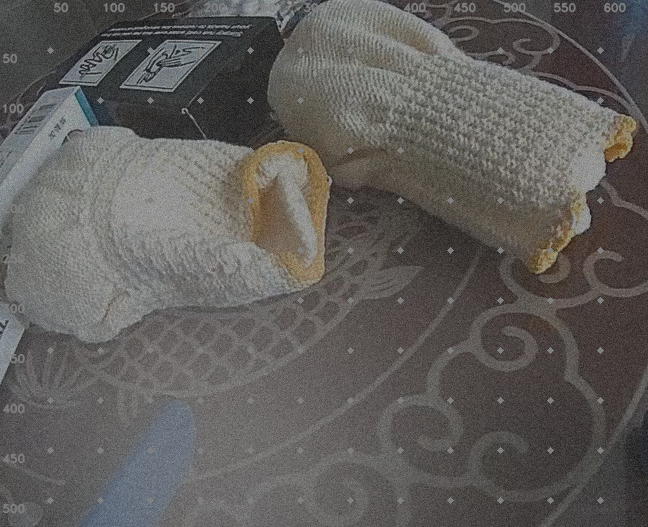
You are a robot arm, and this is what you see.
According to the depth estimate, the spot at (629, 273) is 117 mm from the camera.
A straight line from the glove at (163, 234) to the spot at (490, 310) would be 78 mm long.
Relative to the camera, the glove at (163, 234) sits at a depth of 120 mm.
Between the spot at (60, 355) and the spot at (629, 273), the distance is 160 mm.
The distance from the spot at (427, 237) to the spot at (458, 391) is 44 mm.
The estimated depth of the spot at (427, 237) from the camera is 139 mm.
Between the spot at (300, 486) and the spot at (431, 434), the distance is 30 mm.
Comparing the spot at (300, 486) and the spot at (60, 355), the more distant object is the spot at (60, 355).
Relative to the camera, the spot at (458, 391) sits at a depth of 112 mm.
